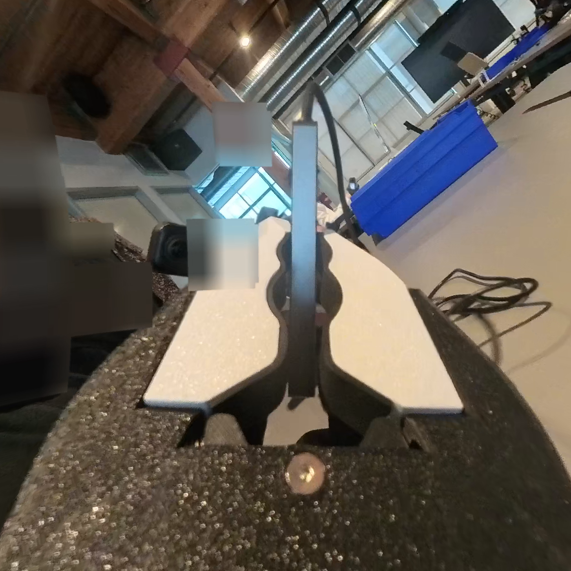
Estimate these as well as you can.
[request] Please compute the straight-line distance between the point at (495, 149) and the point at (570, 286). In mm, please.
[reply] 474 millimeters.
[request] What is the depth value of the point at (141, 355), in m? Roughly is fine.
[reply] 0.08 meters.
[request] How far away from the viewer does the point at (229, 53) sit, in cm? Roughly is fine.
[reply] 403 centimeters.
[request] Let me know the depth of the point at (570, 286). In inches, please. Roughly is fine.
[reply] 7 inches.
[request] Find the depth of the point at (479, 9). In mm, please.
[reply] 4114 millimeters.
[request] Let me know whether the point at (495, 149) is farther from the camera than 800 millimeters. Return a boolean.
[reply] False
